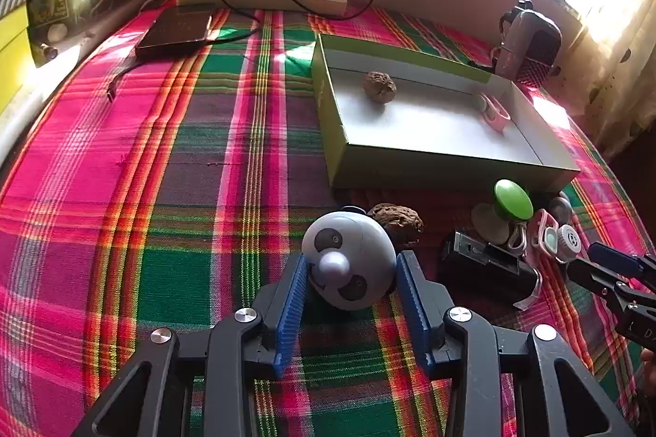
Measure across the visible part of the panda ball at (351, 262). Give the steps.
Real span ≈ 4.5 cm
Edge pixels: (328, 213), (371, 305)
Span in pixels = √((371 - 328)² + (305 - 213)²) = 102 px
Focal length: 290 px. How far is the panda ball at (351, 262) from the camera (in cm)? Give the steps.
Depth = focal length · real span / span in pixels = 290 · 4.5 / 102 = 12.8 cm
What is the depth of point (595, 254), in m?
0.184
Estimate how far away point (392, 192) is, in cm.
18.0
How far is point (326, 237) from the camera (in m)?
0.123
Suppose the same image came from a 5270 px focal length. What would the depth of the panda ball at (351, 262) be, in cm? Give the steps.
Depth = focal length · real span / span in pixels = 5270 · 4.5 / 102 = 232.5 cm
